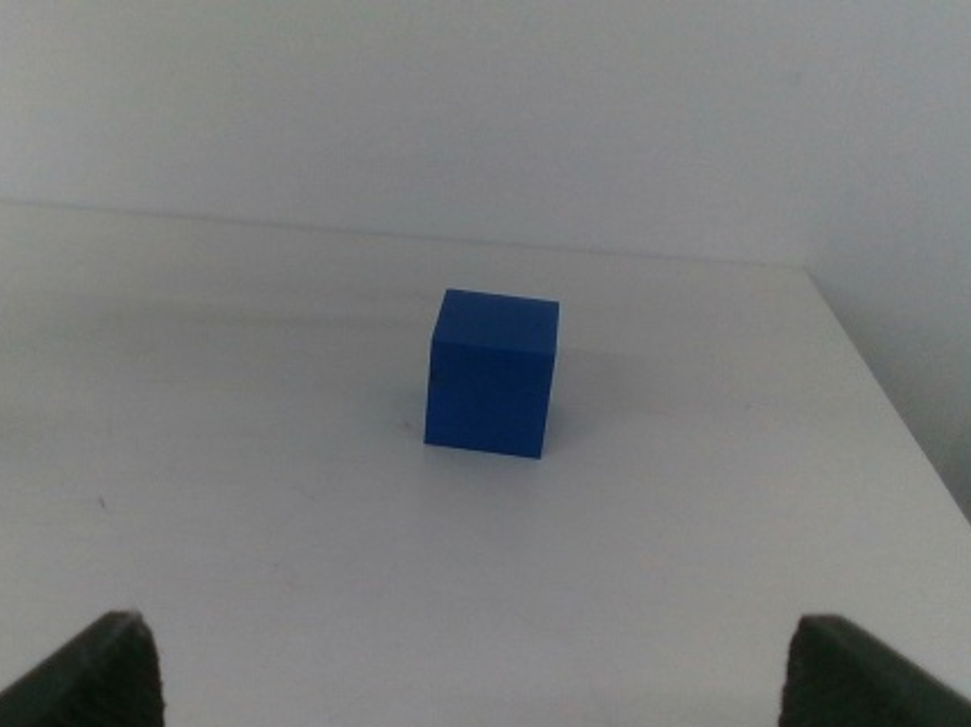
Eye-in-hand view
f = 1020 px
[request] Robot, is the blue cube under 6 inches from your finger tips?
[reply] No.
